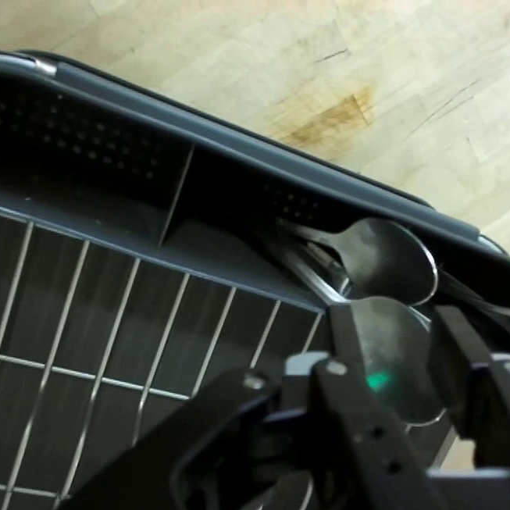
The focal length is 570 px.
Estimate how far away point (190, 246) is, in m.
0.26
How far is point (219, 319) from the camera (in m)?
0.36
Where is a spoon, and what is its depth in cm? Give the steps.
Pixel: (387, 260)
Edges: (352, 285), (366, 218)
Span in pixels = √((366 − 352)² + (285 − 218)²) = 68 px
Physical span ≈ 3.0 cm
Distance = focal length × physical span ÷ span in pixels = 570 × 3.0 ÷ 68 = 25.1 cm
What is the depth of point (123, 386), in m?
0.36
